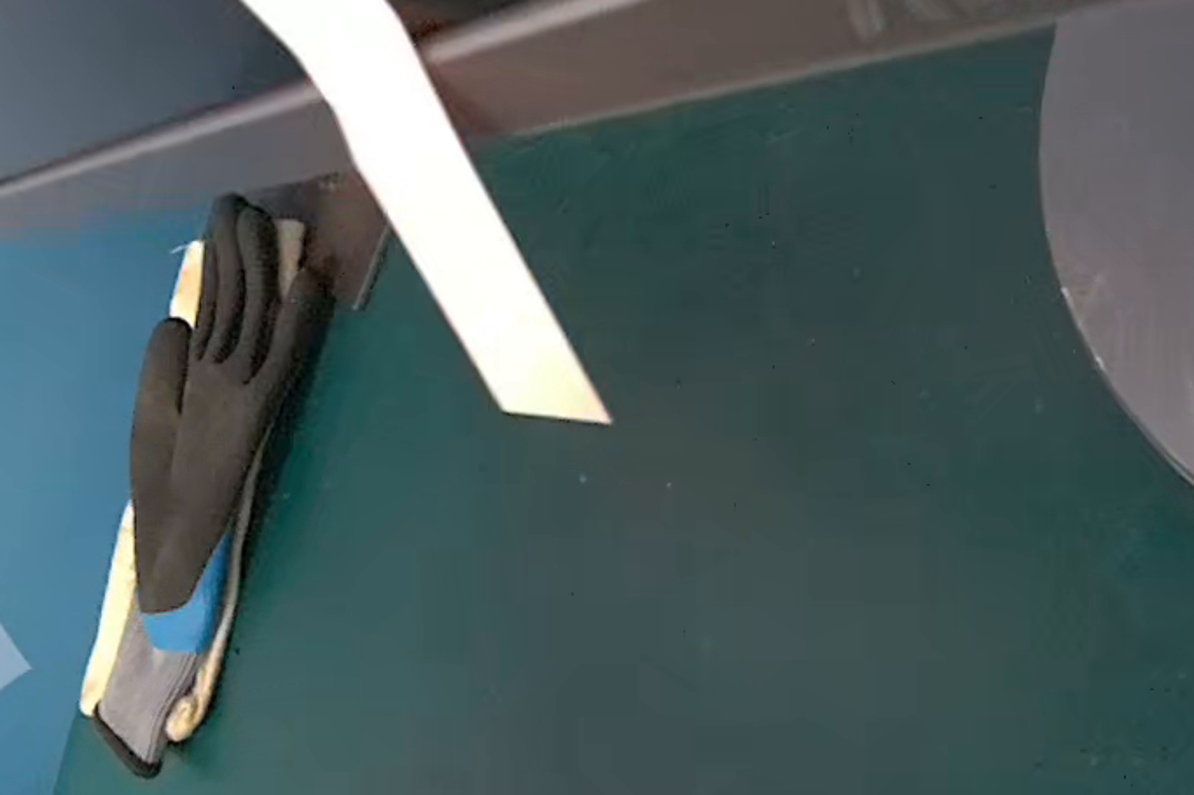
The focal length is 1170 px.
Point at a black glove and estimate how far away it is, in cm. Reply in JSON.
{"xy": [221, 362], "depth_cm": 58.5}
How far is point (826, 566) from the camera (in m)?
0.31
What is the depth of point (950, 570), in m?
0.28
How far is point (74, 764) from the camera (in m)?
0.66
